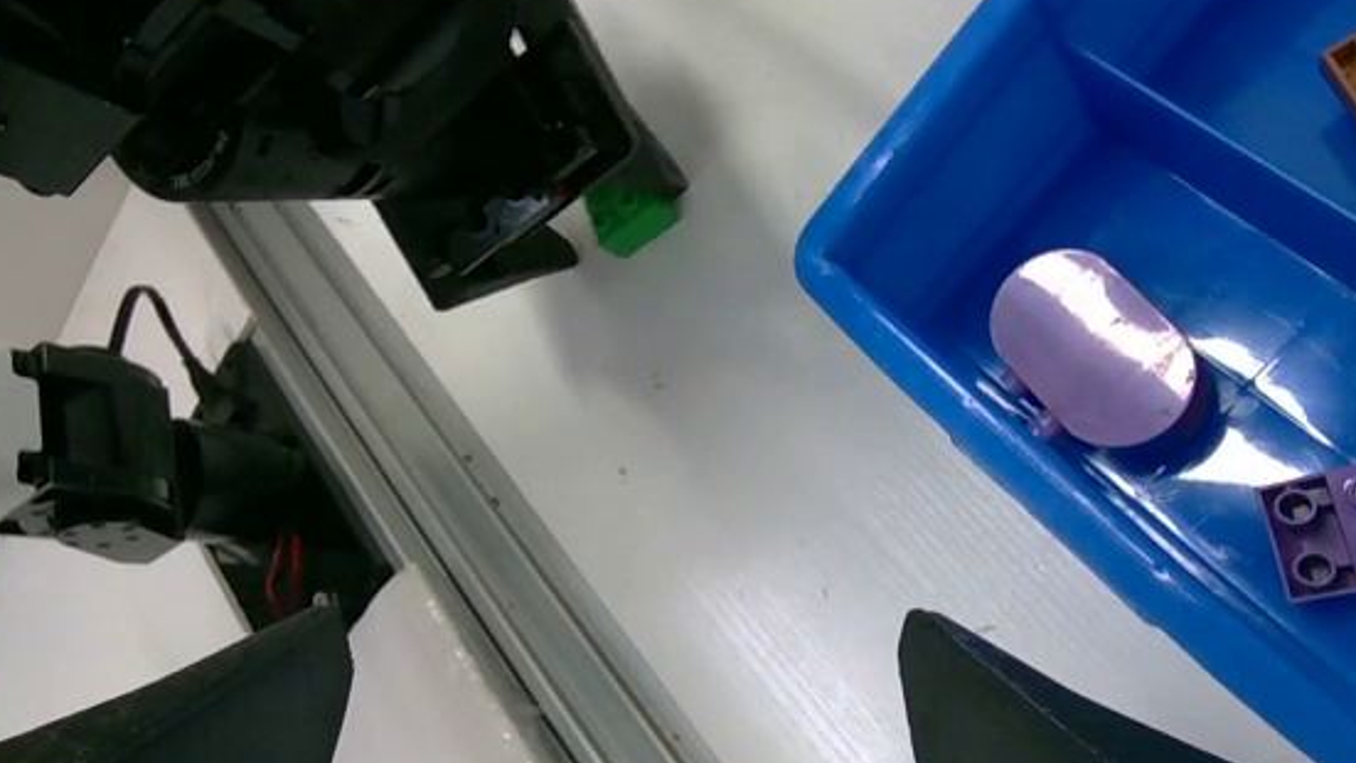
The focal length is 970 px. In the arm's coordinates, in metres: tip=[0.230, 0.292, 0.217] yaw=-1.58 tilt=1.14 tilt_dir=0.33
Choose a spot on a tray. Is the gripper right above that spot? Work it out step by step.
Tray: pixel (1133, 107)
Going straight down, the gripper lands at: (1004, 646)
Error right in the image ~ 0.055 m
Error up in the image ~ 0.144 m
Image right, in the arm's axes = (cos(yaw), sin(yaw)) = (cos(-1.58), sin(-1.58)) = (-0.009, -1.000)
Image up, in the arm's axes = (-sin(yaw), cos(yaw)) = (1.000, -0.009)
Move = error right * image right + error up * image up = 0.055 * (-0.009, -1.000) + 0.144 * (1.000, -0.009) = (0.144, -0.056) m
New position = tip + move = (0.230, 0.292) + (0.144, -0.056) = (0.374, 0.236) m
Distance to move = sqrt(0.144**2 + (-0.056)**2) = 0.155 m
Lined up (within 0.02 m)? 0.155 >= 0.02, so no
